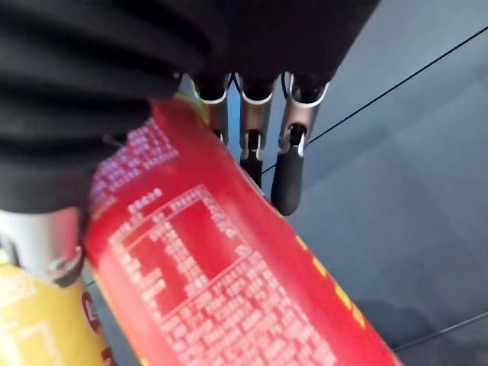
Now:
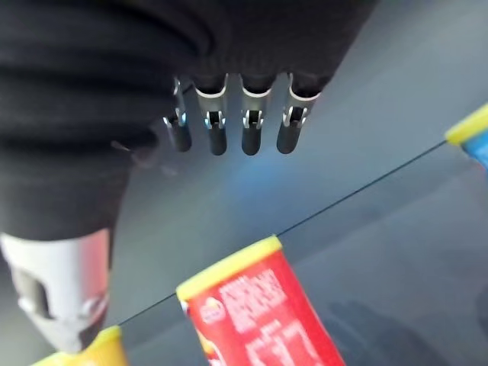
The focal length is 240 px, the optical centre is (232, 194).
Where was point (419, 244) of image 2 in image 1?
[432, 169]
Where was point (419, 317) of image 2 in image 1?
[430, 249]
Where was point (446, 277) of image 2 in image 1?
[461, 203]
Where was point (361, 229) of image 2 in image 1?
[365, 158]
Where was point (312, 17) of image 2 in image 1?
on the gripper
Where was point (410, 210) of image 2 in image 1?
[422, 131]
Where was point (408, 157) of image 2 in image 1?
[421, 71]
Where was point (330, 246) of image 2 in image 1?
[330, 180]
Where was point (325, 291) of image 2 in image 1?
[324, 229]
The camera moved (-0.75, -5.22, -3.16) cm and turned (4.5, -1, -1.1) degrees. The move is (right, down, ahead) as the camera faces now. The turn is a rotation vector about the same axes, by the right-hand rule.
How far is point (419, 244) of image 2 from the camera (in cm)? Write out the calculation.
In image 1: (432, 169)
Lens distortion: small
Without the rotation = (432, 169) rotated by (-4.5, 1, 1.1) degrees = (439, 192)
Disparity in y = 192 − 244 = -52 px
Pixels from centre = 192 − 194 = -2 px
Depth = (focal length × move down − pixels from centre × move ahead) ÷ disparity = (240 × (-5.22) − (-2) × (-3.16)) ÷ (-52) = (-1252.8 − 6.32) ÷ (-52) = -1259.12 ÷ (-52) = 24.2 cm
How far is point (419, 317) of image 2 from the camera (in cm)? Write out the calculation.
In image 1: (430, 249)
Lens distortion: small
Without the rotation = (430, 249) rotated by (-4.5, 1, 1.1) degrees = (440, 274)
Disparity in y = 274 − 317 = -43 px
Pixels from centre = 274 − 194 = 80 px
Depth = (focal length × move down − pixels from centre × move ahead) ÷ disparity = (240 × (-5.22) − 80 × (-3.16)) ÷ (-43) = (-1252.8 − (-252.8)) ÷ (-43) = -1000 ÷ (-43) = 23.3 cm
